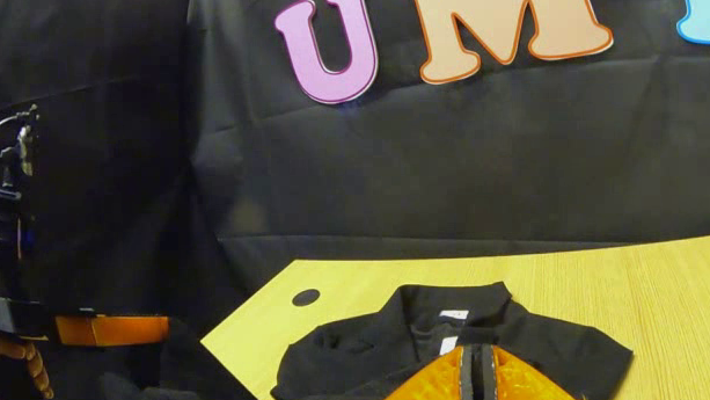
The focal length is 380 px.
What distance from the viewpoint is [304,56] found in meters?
0.836

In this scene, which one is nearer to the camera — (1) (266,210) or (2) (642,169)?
(2) (642,169)

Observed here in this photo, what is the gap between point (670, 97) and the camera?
43.7 cm

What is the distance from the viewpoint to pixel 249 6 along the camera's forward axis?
89.9 cm

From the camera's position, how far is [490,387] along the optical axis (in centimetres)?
9.7

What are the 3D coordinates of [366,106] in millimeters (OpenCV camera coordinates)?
(18, -225, 791)

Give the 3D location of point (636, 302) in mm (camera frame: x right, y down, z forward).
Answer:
(322, 136, 343)

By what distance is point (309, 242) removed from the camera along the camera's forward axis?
1.033 m

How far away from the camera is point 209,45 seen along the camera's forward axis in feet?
3.437

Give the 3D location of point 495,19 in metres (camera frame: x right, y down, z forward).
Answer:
(0.220, -0.366, 0.570)

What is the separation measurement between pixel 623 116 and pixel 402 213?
0.504m

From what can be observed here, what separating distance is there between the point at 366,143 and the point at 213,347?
0.555 metres

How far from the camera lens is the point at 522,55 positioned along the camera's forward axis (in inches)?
22.53

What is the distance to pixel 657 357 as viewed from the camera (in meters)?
0.252

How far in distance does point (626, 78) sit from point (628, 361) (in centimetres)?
49.7

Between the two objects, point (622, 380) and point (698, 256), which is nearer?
point (622, 380)

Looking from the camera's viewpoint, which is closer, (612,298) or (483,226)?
(612,298)

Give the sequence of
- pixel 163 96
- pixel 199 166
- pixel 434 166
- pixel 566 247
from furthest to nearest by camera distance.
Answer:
pixel 199 166 > pixel 163 96 > pixel 434 166 > pixel 566 247

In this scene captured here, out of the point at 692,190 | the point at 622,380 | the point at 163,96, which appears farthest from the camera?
the point at 163,96

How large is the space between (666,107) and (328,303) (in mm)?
677

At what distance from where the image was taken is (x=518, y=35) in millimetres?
561

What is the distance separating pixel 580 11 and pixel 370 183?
584 mm

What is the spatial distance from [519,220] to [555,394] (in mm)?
643
